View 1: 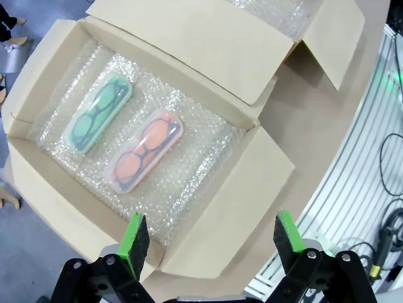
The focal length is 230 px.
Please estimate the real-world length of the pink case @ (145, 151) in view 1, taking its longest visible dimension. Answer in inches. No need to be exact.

7 inches

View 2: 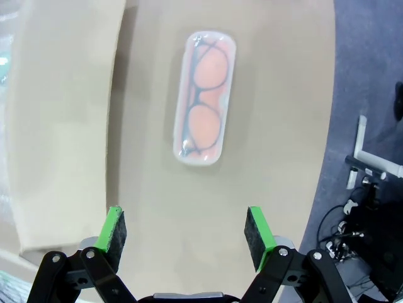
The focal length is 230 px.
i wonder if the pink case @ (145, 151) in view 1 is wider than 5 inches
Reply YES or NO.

NO

